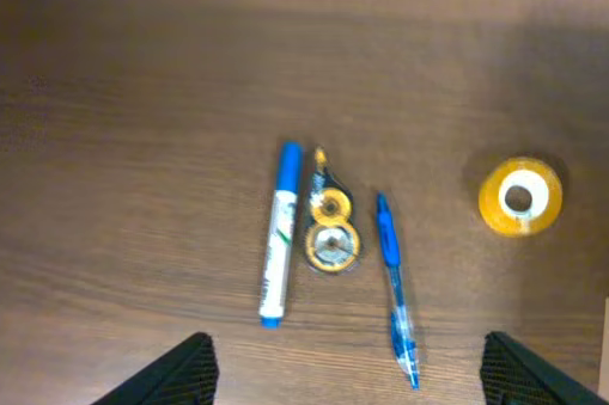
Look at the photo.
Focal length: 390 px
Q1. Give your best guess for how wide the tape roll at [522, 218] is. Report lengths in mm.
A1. 59 millimetres.

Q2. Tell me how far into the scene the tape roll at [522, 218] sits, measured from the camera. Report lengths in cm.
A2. 28.1 centimetres.

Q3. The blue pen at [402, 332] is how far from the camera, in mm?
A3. 284 millimetres.

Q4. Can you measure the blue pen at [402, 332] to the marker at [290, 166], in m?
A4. 0.151 metres.

